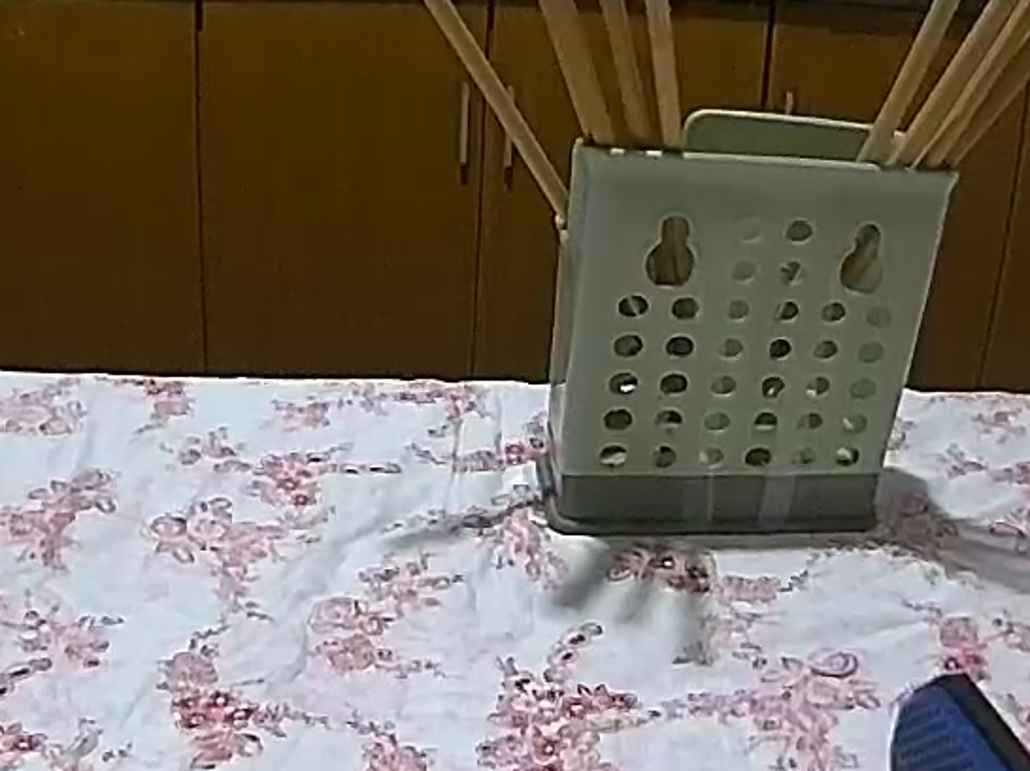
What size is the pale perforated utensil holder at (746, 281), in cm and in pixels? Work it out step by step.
True span ≈ 15.7 cm
Edge pixels: (732, 530), (764, 115)
Apparent span = √((764 − 732)² + (530 − 115)²) = 416 px
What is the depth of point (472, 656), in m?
0.35
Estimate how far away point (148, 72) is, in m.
1.49
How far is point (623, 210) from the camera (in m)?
0.37
